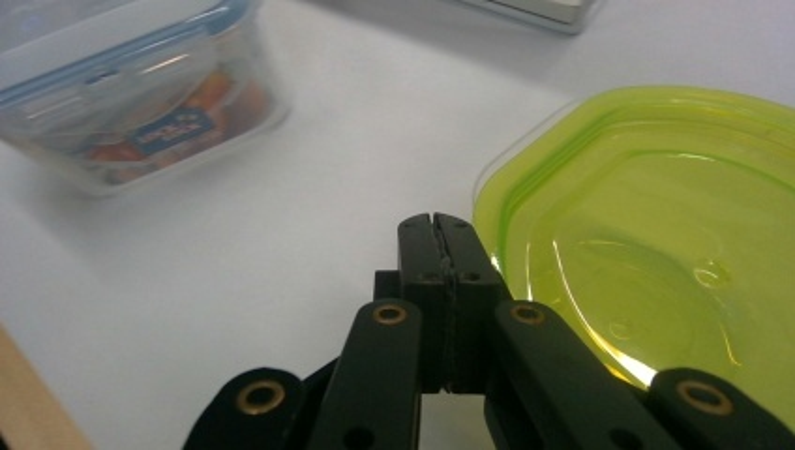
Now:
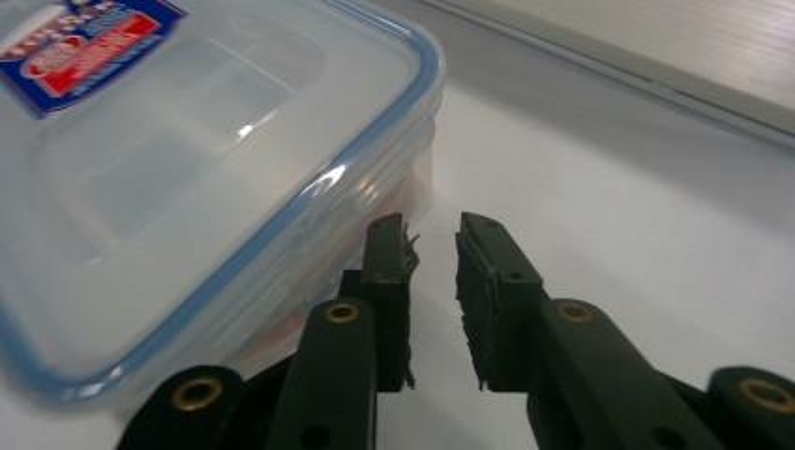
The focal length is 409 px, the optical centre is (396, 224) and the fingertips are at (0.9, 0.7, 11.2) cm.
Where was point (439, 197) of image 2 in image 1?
[295, 114]
